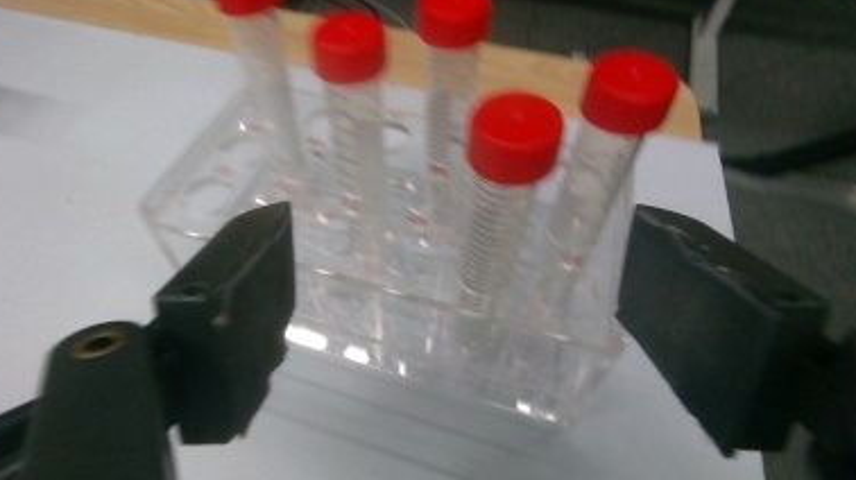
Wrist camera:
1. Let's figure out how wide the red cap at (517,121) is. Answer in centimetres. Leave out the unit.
1.9
